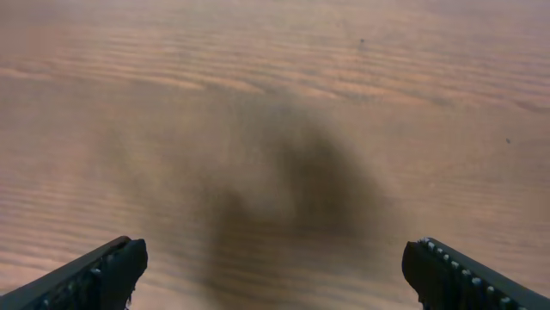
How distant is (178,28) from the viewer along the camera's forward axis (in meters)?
0.326

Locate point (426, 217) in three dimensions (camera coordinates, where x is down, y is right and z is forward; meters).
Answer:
(0.049, 0.119, 0.221)

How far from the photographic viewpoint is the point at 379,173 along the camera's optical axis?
238 millimetres

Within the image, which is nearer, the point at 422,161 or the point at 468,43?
the point at 422,161

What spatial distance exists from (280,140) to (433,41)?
21.3cm

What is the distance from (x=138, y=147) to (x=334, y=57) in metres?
0.218

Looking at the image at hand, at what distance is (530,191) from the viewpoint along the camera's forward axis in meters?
0.229

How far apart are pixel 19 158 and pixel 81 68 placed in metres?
0.110

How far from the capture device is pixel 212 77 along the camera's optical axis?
0.952 feet

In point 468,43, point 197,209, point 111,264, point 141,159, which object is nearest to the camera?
point 111,264

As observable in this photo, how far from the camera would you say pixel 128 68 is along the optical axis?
0.298 m

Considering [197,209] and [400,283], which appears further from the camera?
[197,209]

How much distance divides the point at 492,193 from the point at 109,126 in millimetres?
346

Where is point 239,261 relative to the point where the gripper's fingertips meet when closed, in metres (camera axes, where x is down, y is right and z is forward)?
(0.045, -0.027, 0.113)

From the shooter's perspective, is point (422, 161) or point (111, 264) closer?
point (111, 264)

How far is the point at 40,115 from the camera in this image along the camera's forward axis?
272mm

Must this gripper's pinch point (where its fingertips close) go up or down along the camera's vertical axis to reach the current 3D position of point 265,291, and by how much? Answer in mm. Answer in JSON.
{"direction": "down", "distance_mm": 63}

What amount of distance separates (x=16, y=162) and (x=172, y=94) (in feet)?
0.489

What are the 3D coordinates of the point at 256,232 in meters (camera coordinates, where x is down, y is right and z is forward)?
(0.060, -0.016, 0.217)

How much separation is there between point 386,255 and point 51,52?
39.9cm

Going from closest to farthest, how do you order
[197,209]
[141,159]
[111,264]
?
[111,264] → [197,209] → [141,159]

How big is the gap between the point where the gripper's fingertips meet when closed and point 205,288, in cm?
13.2

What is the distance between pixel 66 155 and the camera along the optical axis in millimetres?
251

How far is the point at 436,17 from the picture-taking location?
12.92 inches

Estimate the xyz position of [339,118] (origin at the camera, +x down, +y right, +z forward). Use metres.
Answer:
(-0.035, 0.059, 0.264)

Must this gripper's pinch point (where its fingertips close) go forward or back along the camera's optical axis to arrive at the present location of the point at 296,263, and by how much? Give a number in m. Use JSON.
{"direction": "forward", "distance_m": 0.111}

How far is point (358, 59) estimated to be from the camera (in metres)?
0.298
